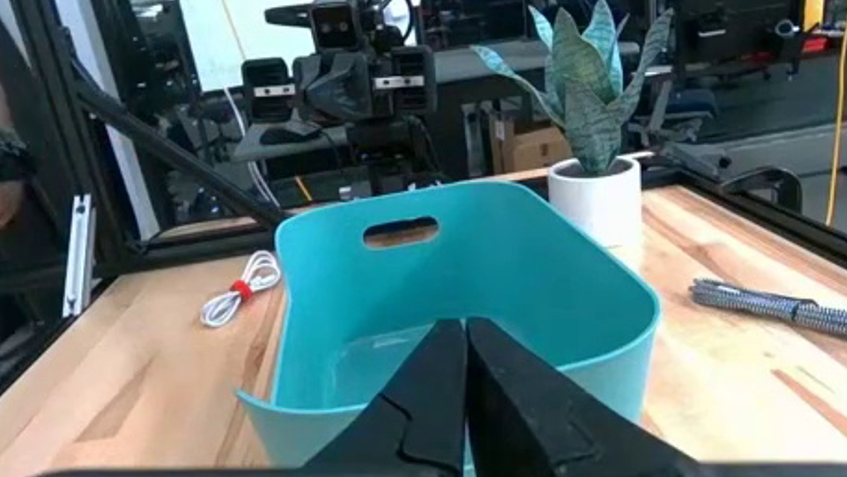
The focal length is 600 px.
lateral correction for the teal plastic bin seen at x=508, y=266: Right by 0.060 m.
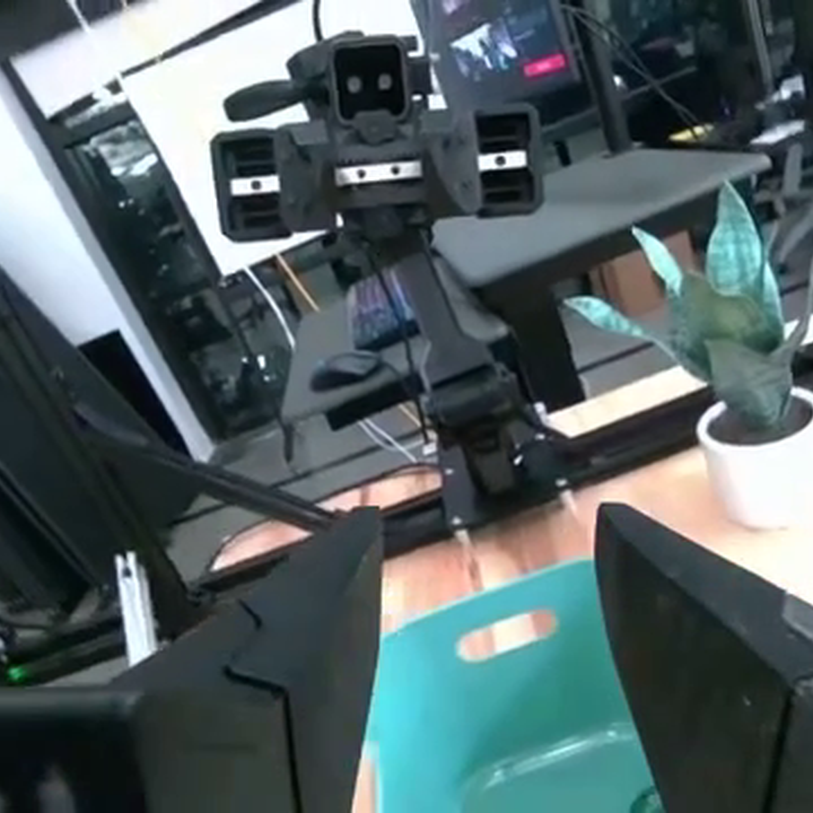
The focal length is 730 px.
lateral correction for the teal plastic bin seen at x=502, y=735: Right by 0.035 m.
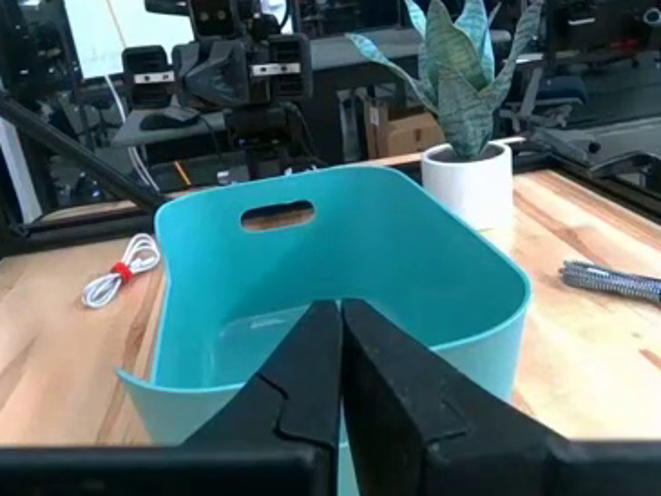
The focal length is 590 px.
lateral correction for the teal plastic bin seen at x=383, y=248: Right by 0.060 m.
